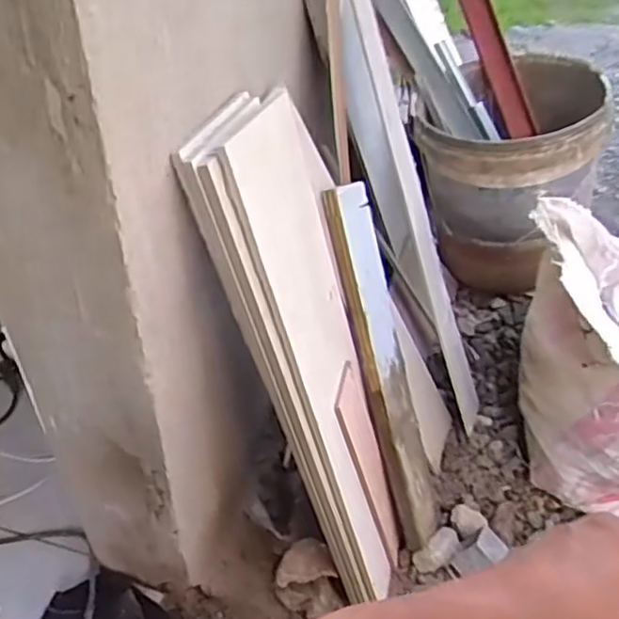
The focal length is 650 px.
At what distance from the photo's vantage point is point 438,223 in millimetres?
1143

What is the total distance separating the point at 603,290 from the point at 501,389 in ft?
0.88

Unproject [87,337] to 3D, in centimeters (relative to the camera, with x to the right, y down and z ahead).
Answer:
(-17.5, 2.2, 51.2)

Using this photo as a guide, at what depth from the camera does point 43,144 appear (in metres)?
0.42

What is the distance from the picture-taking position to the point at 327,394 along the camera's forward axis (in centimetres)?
71.7

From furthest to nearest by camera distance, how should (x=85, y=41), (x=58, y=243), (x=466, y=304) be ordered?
1. (x=466, y=304)
2. (x=58, y=243)
3. (x=85, y=41)

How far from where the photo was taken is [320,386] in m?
0.71

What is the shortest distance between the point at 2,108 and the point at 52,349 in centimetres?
20.5

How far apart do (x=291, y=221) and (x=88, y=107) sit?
0.881ft

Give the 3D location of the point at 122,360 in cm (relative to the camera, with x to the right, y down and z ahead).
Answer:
(-14.8, 4.1, 51.5)

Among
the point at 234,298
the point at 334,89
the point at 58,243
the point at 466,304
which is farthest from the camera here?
the point at 466,304

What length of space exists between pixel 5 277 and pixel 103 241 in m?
0.11

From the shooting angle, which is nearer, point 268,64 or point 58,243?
point 58,243

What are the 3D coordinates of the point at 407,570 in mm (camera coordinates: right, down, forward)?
(125, 331, 823)

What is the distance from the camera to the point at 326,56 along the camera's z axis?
2.787 feet

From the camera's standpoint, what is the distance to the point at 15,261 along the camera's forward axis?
0.49 metres

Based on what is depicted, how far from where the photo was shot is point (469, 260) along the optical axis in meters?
1.14

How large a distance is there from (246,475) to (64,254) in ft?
1.48

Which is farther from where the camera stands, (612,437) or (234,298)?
(612,437)

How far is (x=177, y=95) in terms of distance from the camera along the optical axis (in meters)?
0.49

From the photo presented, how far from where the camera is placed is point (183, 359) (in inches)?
22.95

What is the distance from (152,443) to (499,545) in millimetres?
472

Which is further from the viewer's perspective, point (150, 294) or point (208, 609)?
point (208, 609)
